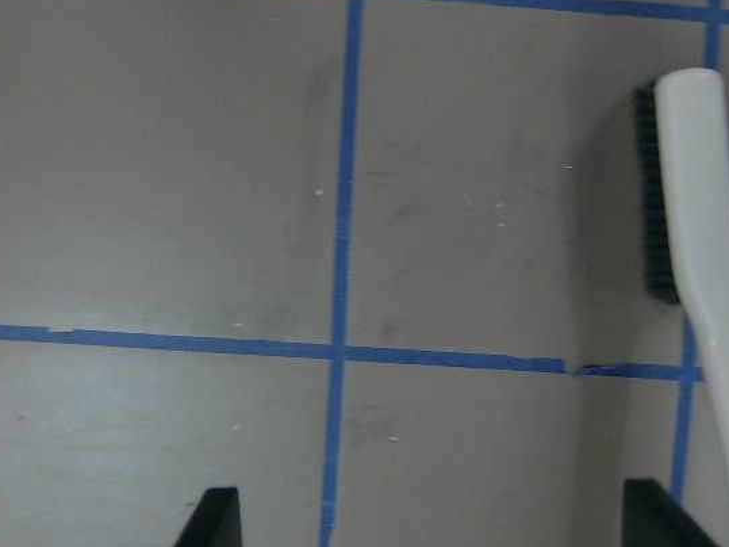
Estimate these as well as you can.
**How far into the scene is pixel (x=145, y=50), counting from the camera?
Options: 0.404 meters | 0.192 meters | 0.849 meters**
0.404 meters

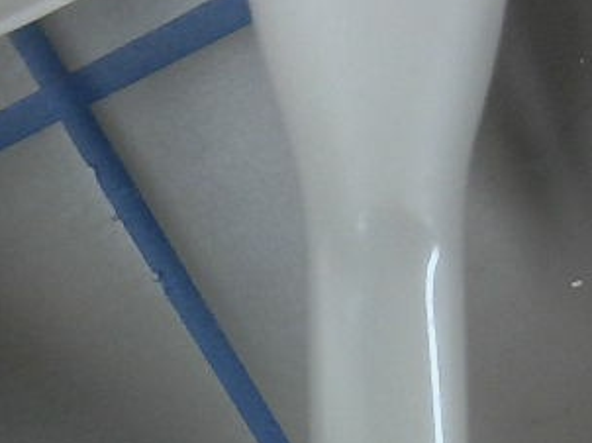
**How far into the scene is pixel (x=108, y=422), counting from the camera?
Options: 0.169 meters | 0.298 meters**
0.298 meters

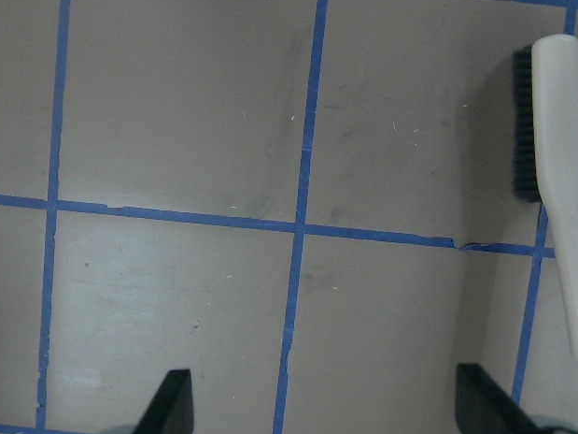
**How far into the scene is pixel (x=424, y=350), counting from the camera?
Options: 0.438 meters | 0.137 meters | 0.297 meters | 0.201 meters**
0.438 meters

